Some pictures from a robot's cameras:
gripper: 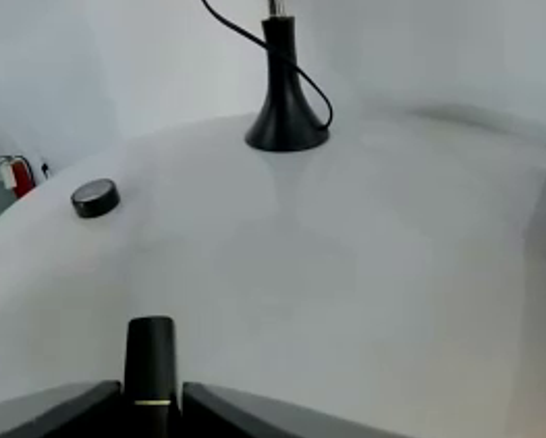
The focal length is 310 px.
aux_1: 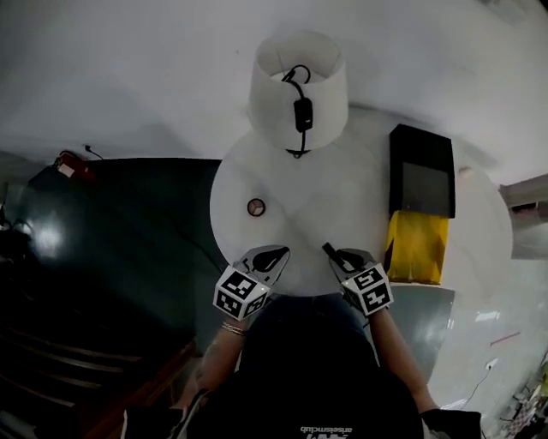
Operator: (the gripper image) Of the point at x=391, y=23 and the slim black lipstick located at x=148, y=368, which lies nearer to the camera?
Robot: the slim black lipstick located at x=148, y=368
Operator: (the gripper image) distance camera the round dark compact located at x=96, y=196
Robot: 0.268 m
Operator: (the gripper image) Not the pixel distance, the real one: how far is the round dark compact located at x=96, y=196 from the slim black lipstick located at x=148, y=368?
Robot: 0.220 m
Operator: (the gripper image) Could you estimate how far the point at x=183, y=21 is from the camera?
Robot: 0.520 m
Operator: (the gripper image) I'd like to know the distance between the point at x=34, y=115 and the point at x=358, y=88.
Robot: 1.279 m
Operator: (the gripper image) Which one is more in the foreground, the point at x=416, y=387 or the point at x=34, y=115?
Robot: the point at x=416, y=387
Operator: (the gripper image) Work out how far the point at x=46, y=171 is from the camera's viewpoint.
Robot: 1.264 m
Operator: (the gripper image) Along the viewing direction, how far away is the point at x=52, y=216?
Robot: 0.274 m
